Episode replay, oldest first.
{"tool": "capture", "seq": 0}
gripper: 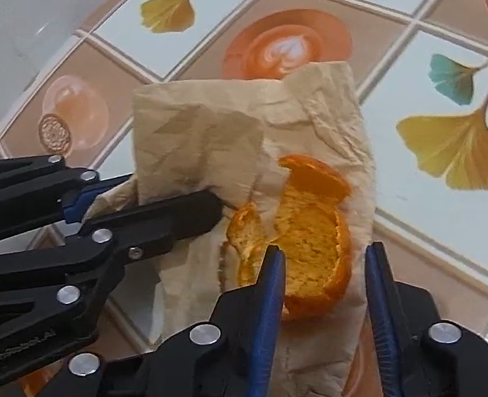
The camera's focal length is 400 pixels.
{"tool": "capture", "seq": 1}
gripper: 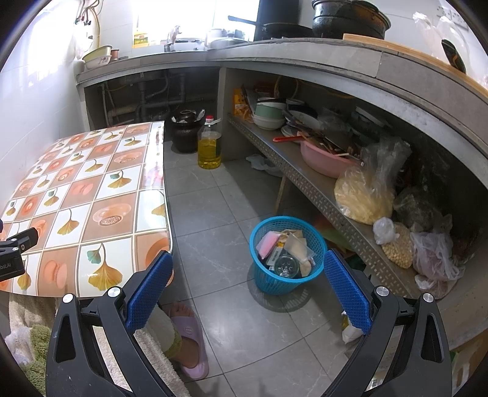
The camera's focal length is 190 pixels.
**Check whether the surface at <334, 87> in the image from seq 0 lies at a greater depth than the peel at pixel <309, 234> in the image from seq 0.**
Yes.

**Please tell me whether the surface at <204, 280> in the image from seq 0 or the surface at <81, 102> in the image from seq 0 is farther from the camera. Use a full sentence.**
Of the surface at <204, 280> in the image from seq 0 and the surface at <81, 102> in the image from seq 0, the one sitting further away is the surface at <81, 102> in the image from seq 0.

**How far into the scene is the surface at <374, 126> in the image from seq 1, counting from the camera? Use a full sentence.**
The camera depth at the surface at <374, 126> in the image from seq 1 is 57.0 centimetres.

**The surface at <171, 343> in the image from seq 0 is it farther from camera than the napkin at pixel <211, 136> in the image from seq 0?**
No.

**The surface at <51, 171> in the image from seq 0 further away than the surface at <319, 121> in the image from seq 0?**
Yes.

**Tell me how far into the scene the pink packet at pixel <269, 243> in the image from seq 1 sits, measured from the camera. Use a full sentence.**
The range from the camera to the pink packet at pixel <269, 243> in the image from seq 1 is 55.0 centimetres.

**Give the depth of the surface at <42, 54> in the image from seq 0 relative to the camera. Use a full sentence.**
The distance from the camera to the surface at <42, 54> in the image from seq 0 comes out to 29.9 centimetres.

